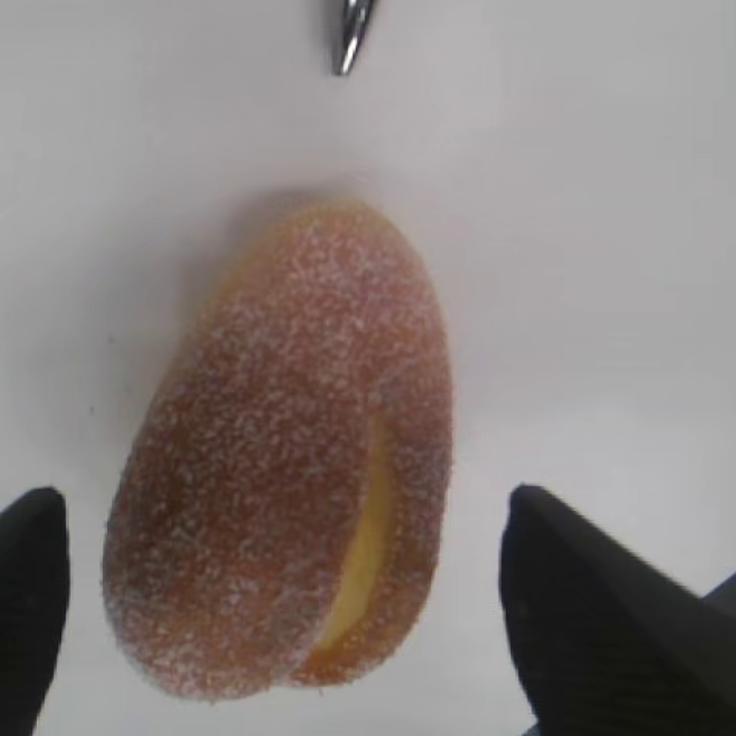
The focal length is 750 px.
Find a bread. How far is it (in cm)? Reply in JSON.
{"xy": [275, 525], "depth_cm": 11.9}
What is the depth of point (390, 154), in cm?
15.4
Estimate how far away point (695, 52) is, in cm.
14.5
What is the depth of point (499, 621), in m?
0.210
